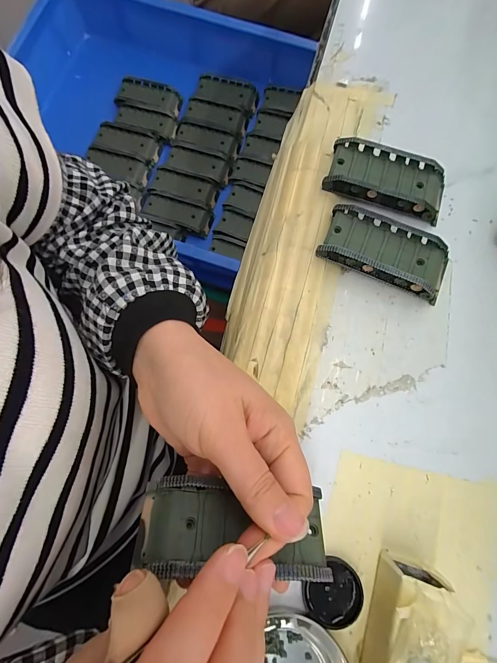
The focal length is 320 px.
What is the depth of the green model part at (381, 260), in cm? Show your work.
Edges: (328, 227), (444, 274)
Real size: about 9.5 cm
Apparent size = sqrt((444 - 328)^2 + (274 - 227)^2) = 125 px
Depth = focal length * real size / apparent size = 320 * 9.5 / 125 = 24.3 cm
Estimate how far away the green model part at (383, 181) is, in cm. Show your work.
Edges: (331, 161), (442, 197)
Real size: about 9.5 cm
Apparent size = sqrt((442 - 331)^2 + (197 - 161)^2) = 117 px
Depth = focal length * real size / apparent size = 320 * 9.5 / 117 = 26.0 cm
